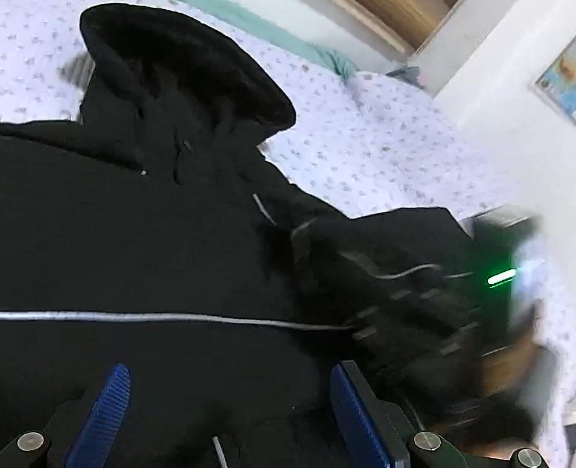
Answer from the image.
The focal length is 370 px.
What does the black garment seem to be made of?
Some kind of fabric
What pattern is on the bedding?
It is a pale fabric scattered with a small, multicoloured print.
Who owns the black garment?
I can't tell from the photo who owns it.
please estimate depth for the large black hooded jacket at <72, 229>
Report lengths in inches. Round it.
7
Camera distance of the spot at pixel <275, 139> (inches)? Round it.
21
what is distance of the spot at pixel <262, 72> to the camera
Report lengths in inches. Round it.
17
